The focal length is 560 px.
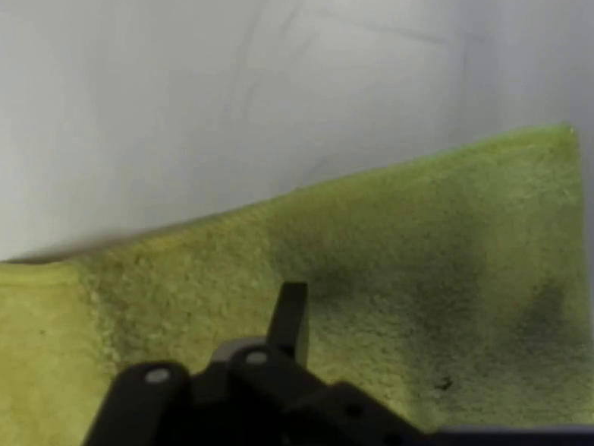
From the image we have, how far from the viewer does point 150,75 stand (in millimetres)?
160

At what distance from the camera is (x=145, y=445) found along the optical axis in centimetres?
9.2

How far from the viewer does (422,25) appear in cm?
15.8

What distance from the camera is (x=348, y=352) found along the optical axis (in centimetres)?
18.3

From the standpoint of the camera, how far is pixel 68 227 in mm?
170

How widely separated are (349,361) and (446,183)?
0.07m

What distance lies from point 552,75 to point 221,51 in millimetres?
99

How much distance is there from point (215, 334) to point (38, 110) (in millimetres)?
83

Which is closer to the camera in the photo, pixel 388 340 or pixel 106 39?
pixel 106 39

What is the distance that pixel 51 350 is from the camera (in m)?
0.17

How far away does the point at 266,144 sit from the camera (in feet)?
0.55

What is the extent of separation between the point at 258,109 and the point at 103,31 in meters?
0.04

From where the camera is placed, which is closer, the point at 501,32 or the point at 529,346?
the point at 501,32

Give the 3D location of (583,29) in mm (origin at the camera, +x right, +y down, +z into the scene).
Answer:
(86, -58, 160)

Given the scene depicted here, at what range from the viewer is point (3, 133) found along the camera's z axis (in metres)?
0.16

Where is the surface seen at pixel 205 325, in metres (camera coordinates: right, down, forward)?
(-0.029, 0.033, 0.181)

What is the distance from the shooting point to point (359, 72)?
0.16m

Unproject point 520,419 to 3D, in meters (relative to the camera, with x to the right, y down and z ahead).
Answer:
(0.081, 0.071, 0.194)

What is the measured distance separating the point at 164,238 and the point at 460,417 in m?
0.12

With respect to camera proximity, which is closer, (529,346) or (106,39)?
(106,39)

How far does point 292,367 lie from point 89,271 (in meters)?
0.09
